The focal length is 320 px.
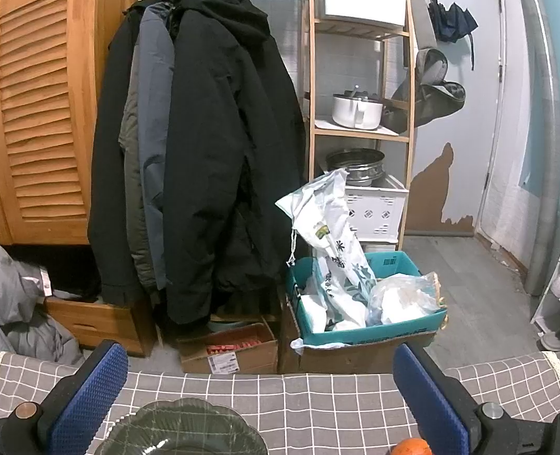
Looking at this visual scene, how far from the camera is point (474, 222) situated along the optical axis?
6.025 feet

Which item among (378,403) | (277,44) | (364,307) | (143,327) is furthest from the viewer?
(277,44)

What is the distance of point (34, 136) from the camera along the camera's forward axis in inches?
23.48

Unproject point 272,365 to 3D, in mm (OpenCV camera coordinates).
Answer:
(-18, 378, 823)

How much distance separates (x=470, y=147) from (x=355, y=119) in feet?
4.03

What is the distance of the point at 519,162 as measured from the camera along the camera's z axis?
146.0 centimetres

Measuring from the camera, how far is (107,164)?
595mm

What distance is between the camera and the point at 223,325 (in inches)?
36.72

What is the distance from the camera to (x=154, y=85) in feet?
1.83

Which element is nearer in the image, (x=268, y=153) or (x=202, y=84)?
(x=202, y=84)

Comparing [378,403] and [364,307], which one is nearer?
[378,403]

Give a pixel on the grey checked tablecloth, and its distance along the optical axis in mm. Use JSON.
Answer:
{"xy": [313, 398], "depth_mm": 438}

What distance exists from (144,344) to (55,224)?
1.523ft

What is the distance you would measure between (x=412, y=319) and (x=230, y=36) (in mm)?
743

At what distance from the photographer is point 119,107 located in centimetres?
57.5

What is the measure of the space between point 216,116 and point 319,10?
44.6 cm

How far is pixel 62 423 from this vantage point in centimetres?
5.6

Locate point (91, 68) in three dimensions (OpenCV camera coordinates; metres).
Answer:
(-0.400, -0.356, 0.547)
